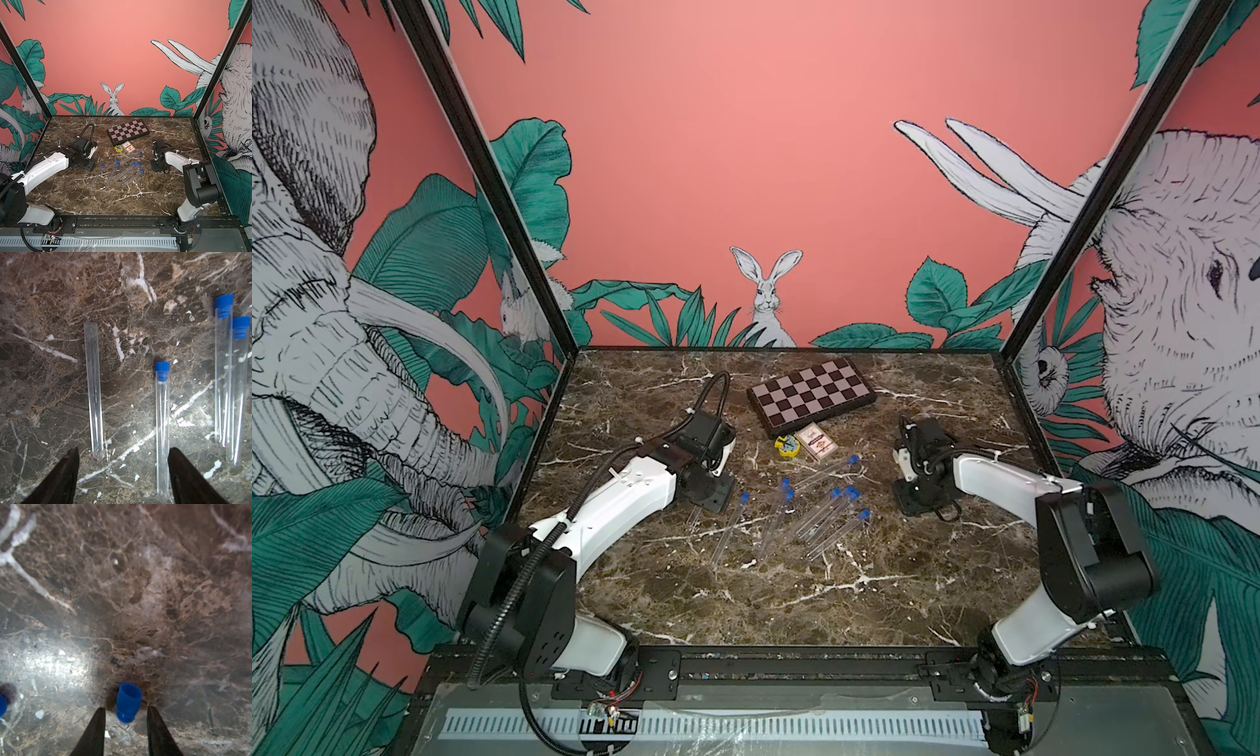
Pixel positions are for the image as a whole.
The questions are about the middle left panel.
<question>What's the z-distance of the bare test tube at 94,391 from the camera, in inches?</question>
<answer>About 6.8 inches.</answer>
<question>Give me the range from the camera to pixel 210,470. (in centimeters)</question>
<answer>About 18.2 centimeters.</answer>
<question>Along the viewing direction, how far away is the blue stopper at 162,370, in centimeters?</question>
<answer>About 15.6 centimeters.</answer>
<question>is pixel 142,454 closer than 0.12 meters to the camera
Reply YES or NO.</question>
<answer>NO.</answer>
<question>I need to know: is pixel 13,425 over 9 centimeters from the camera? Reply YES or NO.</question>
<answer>YES.</answer>
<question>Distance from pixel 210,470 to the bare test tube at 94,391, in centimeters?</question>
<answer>About 17.1 centimeters.</answer>
